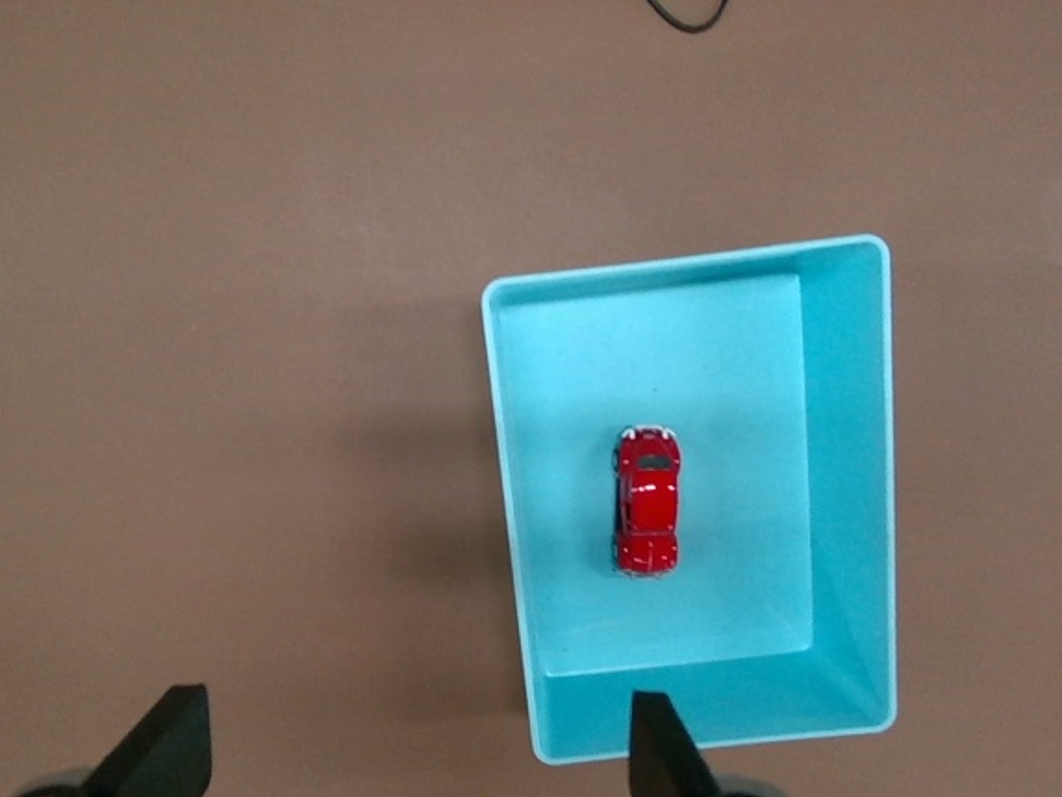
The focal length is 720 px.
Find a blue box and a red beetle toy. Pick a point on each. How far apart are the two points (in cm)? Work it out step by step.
Blue box: at (853, 464), depth: about 48.1 cm
Red beetle toy: at (649, 501), depth: about 51.4 cm
Offset across the image: about 13.3 cm
Depth offset = 51.4 - 48.1 = 3.3 cm
Total distance = sqrt(offset across the image^2 + depth offset^2) = sqrt(13.3^2 + 3.3^2) = 13.7 cm
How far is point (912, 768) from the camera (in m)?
0.58
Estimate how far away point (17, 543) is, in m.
0.56
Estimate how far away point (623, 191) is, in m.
0.51
